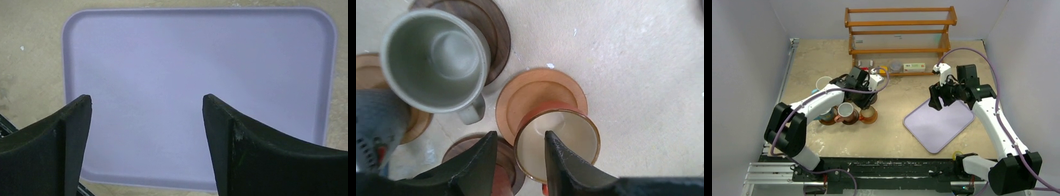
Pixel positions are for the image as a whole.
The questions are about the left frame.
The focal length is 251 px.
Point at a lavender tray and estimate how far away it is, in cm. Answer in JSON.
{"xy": [195, 56], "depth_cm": 29.4}
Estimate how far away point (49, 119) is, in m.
0.102
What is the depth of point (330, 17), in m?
0.270
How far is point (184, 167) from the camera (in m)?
0.317
